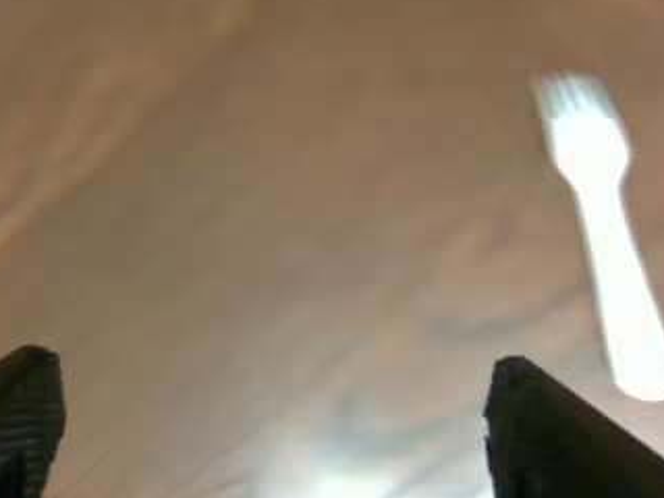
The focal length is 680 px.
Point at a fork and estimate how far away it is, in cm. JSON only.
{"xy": [582, 125], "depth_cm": 33.0}
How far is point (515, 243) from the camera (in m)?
0.334
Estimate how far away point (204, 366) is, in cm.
35.5
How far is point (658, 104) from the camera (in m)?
0.327
